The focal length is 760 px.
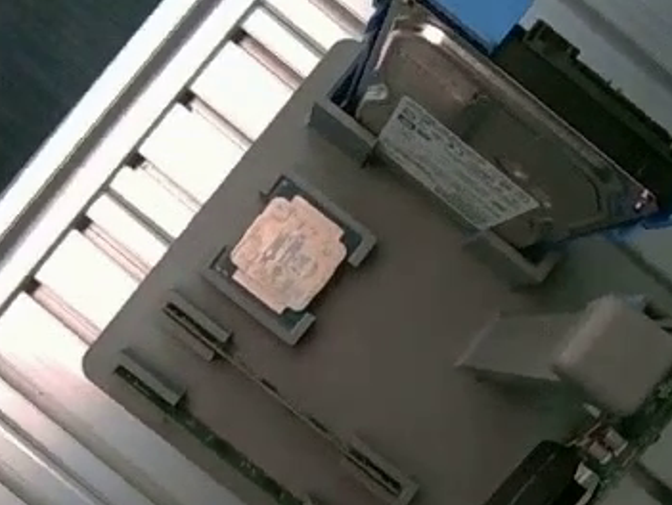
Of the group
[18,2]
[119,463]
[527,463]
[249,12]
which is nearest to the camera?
[527,463]

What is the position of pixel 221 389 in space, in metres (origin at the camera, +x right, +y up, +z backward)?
(-0.055, -0.065, -0.352)

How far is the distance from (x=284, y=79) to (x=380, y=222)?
3.37 inches

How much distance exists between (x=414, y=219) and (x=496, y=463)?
12.4 cm

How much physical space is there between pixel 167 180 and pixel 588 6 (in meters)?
0.23

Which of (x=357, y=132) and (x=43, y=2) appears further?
(x=43, y=2)

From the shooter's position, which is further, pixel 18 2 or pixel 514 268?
pixel 18 2

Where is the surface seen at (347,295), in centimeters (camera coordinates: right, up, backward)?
(0.5, -2.1, -36.2)

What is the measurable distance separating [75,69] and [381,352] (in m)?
1.00

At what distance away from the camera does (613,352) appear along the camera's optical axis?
23.2 centimetres

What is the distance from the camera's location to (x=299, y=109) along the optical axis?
14.63 inches

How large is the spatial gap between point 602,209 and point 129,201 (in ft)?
0.72

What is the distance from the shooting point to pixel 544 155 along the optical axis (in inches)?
9.56

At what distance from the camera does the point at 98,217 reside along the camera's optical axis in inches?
14.34

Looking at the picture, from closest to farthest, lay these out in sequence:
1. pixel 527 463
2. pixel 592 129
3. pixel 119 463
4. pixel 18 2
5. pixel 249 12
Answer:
pixel 592 129 < pixel 527 463 < pixel 119 463 < pixel 249 12 < pixel 18 2

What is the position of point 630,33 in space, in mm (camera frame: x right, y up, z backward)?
(145, 107, -396)

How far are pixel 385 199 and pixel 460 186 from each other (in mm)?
59

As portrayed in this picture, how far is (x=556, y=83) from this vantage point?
227mm

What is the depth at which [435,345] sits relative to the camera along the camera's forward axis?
0.36m

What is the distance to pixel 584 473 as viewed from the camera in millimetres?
299

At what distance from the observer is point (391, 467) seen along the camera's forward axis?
13.22 inches

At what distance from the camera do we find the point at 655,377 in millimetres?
232

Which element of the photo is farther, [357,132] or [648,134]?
[357,132]
